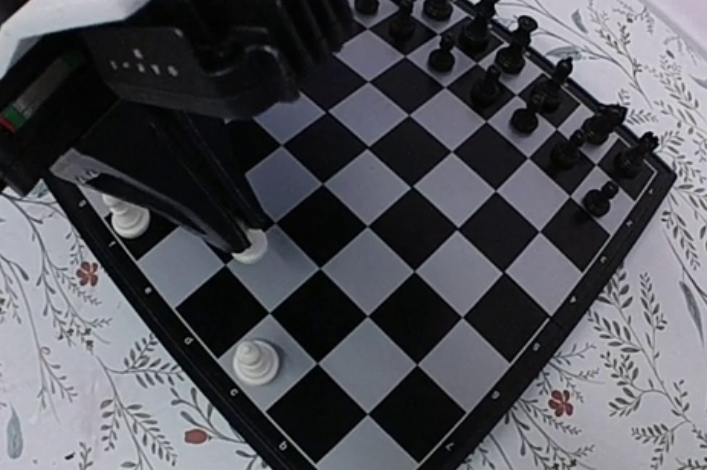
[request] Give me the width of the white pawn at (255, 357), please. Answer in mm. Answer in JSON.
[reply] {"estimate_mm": 19}
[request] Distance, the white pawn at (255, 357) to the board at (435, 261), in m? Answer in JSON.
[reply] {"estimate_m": 0.096}
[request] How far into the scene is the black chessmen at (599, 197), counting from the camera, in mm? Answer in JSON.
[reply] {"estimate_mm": 259}
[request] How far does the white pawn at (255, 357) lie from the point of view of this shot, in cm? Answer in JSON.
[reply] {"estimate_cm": 21.9}
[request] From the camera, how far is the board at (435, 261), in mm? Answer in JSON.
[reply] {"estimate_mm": 247}
